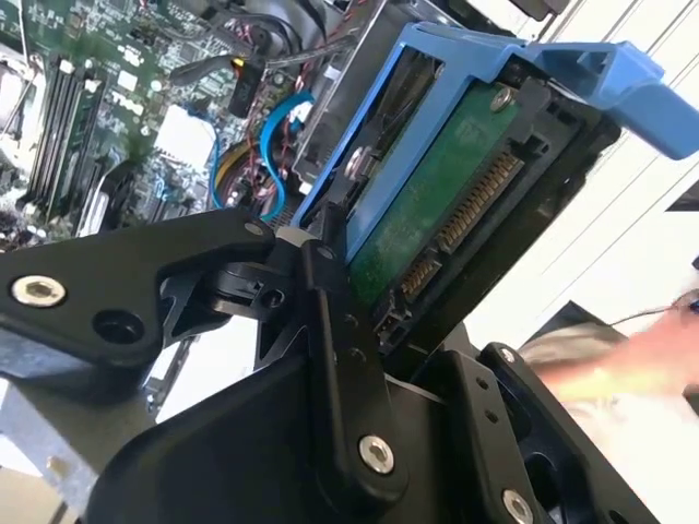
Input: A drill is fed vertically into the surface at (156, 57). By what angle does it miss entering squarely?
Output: 0 deg
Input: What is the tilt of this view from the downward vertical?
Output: 33 deg
